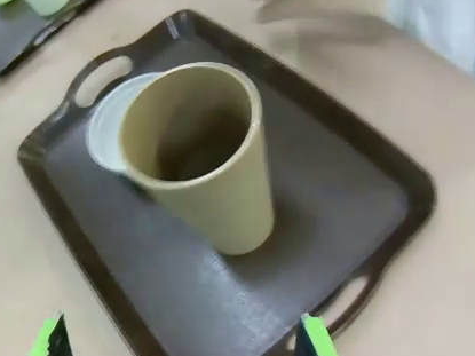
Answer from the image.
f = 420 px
Quick check: width of the dark tray at pixel (208, 319)? Report lengths in centimeters. Number only.
29.3
Based on this photo, what's the distance between the dark tray at pixel (208, 319) and the tan tumbler at pixel (192, 141)? Report lengths in centimeters. Number only.
15.3
Work out how far the tan tumbler at pixel (192, 141) is from the camera's viewpoint. Report lengths in centimeters. Number only.
32.0
camera to the dark tray at pixel (208, 319) distance pls
Report lengths in centimeters. Number only.
35.1
